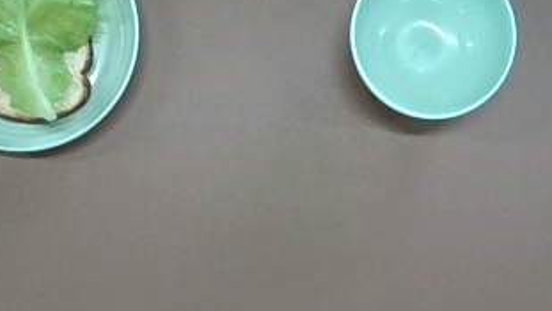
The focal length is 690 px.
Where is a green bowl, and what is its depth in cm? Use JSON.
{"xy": [432, 20], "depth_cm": 58.1}
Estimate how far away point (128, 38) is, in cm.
58.3
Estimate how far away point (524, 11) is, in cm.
60.2
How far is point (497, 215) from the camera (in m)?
0.606
